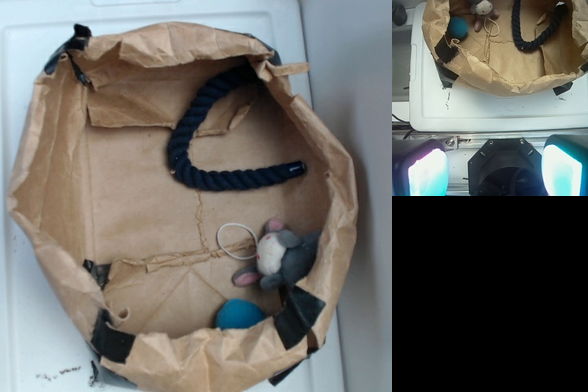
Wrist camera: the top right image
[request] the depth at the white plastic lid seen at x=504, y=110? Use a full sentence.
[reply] Along the camera's viewing axis, the white plastic lid seen at x=504, y=110 is 0.277 m out.
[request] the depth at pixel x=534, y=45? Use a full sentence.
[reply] Along the camera's viewing axis, pixel x=534, y=45 is 0.270 m out.
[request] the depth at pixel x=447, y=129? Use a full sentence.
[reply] Along the camera's viewing axis, pixel x=447, y=129 is 0.275 m out.
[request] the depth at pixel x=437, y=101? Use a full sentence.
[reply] Along the camera's viewing axis, pixel x=437, y=101 is 0.281 m out.
